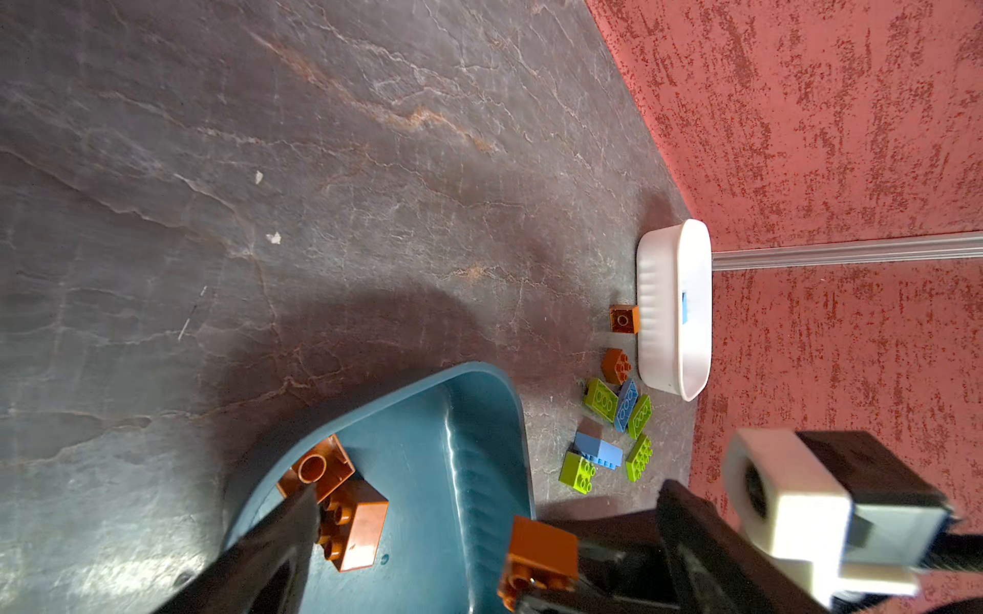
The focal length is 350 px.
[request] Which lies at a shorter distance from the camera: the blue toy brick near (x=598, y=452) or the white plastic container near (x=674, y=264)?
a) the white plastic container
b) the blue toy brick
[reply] b)
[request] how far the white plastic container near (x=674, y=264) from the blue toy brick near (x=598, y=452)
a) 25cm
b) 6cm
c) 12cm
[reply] a)
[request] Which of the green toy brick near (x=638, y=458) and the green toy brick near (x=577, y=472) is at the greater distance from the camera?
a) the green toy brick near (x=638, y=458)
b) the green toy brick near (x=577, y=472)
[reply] a)
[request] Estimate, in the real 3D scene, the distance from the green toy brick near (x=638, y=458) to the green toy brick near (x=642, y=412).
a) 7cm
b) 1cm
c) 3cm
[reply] a)
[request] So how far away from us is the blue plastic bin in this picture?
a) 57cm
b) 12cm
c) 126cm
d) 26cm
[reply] d)
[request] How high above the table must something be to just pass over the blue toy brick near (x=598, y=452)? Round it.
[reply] 3cm.
